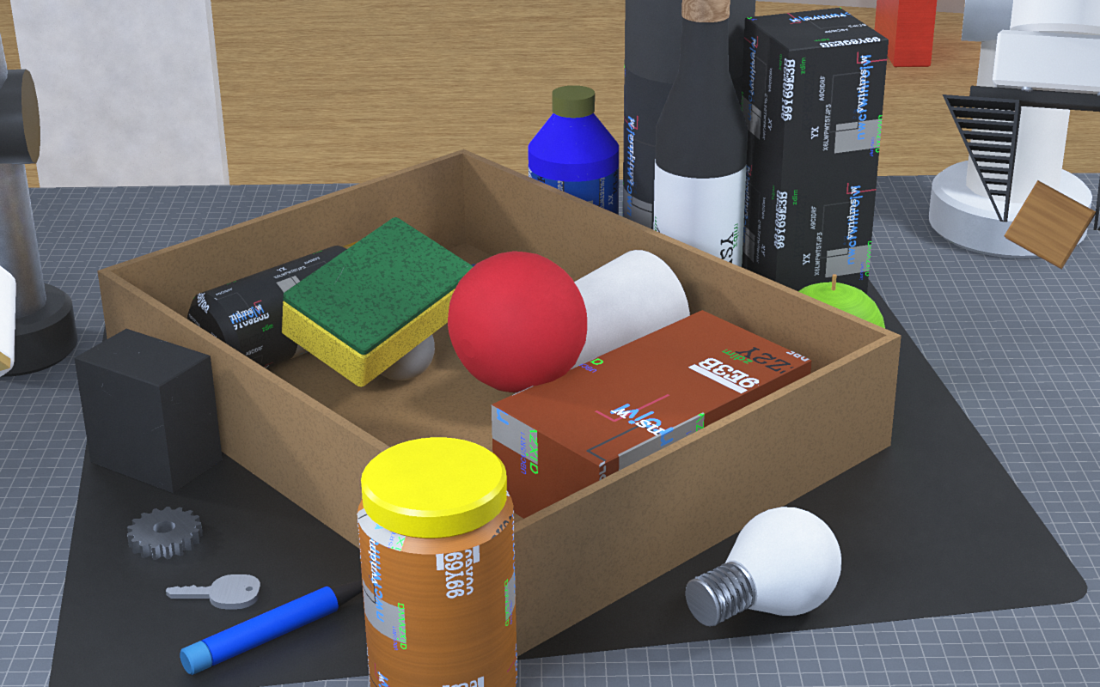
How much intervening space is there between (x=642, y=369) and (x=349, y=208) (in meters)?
0.31

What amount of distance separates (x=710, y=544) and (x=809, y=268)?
280 mm

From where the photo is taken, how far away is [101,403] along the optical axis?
1014mm

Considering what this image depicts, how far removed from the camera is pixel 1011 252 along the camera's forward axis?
1.28 metres

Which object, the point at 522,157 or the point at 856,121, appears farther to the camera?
the point at 522,157

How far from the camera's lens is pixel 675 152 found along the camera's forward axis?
1124mm

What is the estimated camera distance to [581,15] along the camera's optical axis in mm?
4357

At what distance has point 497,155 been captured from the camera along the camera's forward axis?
3.55 metres

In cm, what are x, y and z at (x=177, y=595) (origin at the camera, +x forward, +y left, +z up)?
(92.3, 19.7, -13.3)

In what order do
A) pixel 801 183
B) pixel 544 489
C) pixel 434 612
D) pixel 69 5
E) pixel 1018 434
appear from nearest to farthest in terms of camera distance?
1. pixel 434 612
2. pixel 544 489
3. pixel 1018 434
4. pixel 801 183
5. pixel 69 5

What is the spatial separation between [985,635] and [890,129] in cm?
287.1

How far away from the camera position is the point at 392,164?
351.0cm

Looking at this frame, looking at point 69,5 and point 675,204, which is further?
point 69,5

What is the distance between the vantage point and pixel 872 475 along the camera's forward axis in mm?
1025

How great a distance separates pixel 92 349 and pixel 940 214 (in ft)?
2.09

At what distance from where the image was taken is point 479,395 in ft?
3.63

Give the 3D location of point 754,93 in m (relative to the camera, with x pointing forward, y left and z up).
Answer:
(1.157, -0.135, 0.166)
